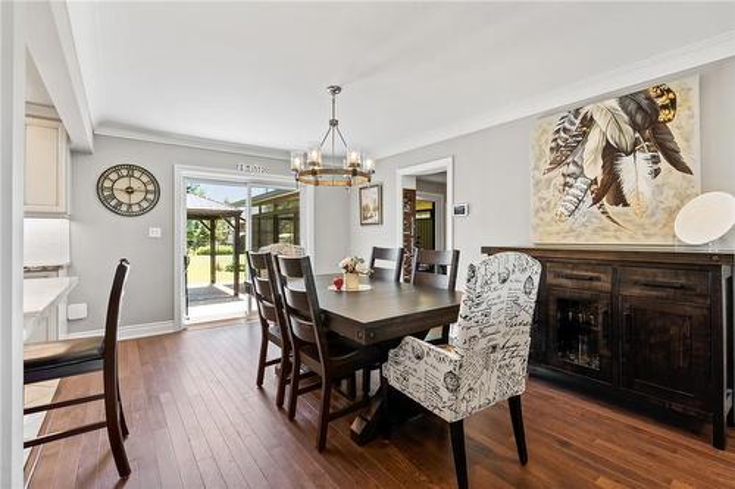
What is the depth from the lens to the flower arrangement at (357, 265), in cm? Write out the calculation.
Edges: (339, 266), (370, 268)
True size parallel to the image plane ≈ 23.3 cm
Apparent size = √((370 - 339)² + (268 - 266)²) = 31 px
Focal length ≈ 350 px
Distance = focal length · true size / apparent size = 350 · 23.3 / 31 = 263.1 cm
